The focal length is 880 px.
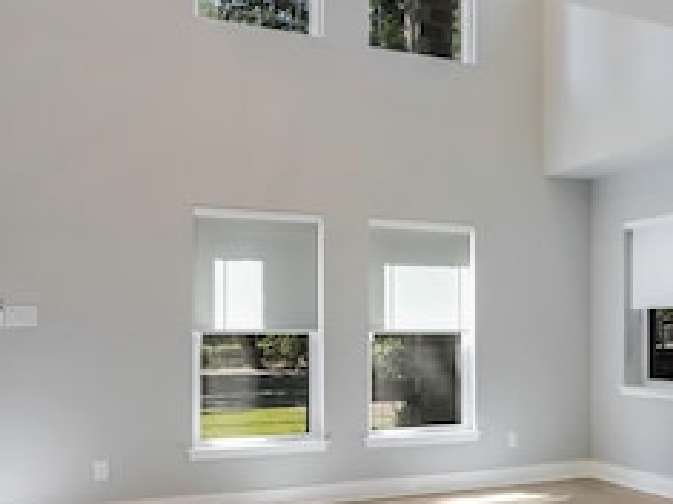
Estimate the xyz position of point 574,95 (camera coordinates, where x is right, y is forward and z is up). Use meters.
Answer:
(1.99, 7.19, 1.30)

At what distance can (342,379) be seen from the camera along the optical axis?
6.99 m

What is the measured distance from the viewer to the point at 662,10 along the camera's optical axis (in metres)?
3.80

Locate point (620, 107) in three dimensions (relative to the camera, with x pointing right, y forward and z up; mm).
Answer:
(2186, 6580, 1122)

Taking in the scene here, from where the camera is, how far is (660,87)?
6.10 m

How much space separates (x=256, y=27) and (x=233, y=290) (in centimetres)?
197

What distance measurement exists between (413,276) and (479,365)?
94 centimetres

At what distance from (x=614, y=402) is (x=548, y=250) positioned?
1460mm

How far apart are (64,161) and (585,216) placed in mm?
4169

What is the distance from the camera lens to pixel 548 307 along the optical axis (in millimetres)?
7569

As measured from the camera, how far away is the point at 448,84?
7431 mm

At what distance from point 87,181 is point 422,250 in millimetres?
2513

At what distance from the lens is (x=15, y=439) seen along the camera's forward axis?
6.28 meters

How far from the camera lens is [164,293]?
6.67m

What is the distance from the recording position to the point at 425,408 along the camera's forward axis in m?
7.39

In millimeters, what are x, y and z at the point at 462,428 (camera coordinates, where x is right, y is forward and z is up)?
(1084, 7364, -1501)

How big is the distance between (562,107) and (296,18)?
7.36ft

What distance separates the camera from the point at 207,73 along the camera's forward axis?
271 inches
